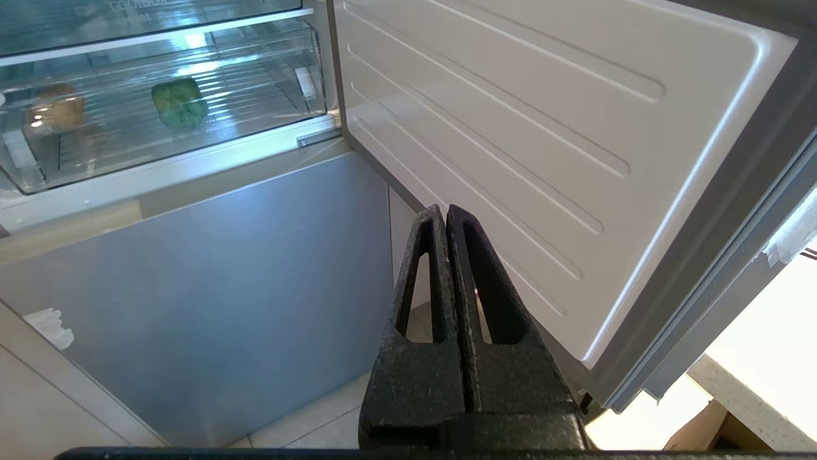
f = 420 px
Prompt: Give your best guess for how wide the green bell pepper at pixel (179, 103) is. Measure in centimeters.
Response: roughly 6.6 centimeters

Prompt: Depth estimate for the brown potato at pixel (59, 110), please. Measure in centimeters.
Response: roughly 55.9 centimeters

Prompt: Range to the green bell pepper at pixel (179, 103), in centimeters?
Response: roughly 62.7 centimeters

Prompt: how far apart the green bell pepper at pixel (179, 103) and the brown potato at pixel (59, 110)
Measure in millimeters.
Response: roughly 145 millimeters

